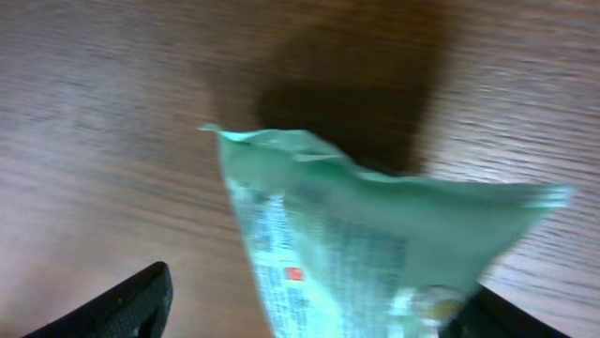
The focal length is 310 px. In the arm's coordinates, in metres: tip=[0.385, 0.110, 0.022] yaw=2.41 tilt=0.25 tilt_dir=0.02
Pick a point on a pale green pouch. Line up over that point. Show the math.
Pale green pouch: pixel (373, 245)
Where the gripper would land: (311, 215)
Error right in the image ≈ 0.020 m
Error up in the image ≈ 0.024 m (as if seen from straight overhead; perspective puts the point's pixel below the landing spot)
Image right, in the arm's axes = (cos(yaw), sin(yaw)) = (cos(2.41), sin(2.41)) = (-0.744, 0.668)
Image up, in the arm's axes = (-sin(yaw), cos(yaw)) = (-0.668, -0.744)
Move = error right × image right + error up × image up = 0.020 × (-0.744, 0.668) + 0.024 × (-0.668, -0.744) = (-0.031, -0.004) m
New position = tip + move = (0.385, 0.110) + (-0.031, -0.004) = (0.354, 0.106) m
Distance to move = √((-0.031)² + (-0.004)²) = 0.031 m
Lined up to begin with (within 0.02 m)? 0.031 ≥ 0.02, so no
